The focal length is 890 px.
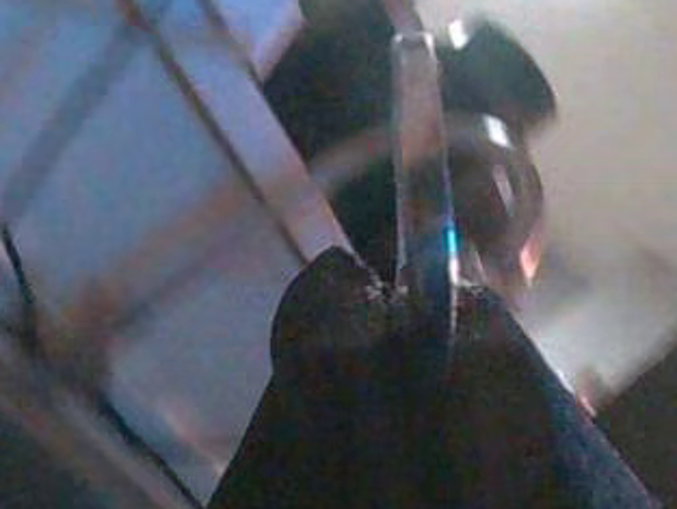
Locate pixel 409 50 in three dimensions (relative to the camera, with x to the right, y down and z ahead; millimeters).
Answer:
(8, -24, 103)

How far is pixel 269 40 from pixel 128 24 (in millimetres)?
83

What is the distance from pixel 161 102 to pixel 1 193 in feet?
0.368

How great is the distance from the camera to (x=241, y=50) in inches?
20.28

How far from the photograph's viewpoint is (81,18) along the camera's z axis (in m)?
0.491

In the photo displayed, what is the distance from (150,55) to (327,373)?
1.565ft

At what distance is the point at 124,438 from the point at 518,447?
60.0cm

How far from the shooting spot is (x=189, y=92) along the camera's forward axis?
53.8 centimetres

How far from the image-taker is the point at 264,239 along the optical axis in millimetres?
618

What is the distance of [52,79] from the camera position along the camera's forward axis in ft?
1.643

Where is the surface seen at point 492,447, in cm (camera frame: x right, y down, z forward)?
(1.2, 1.5, 6.9)

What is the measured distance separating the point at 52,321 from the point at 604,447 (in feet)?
1.754

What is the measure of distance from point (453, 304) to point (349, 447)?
0.022m

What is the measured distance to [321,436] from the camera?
0.223ft

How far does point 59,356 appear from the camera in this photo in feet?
1.858

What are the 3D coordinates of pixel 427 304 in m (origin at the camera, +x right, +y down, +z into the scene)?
(0.008, 0.005, 0.082)

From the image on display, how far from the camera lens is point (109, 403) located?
63.3 cm

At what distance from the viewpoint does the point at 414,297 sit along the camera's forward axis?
0.083 meters
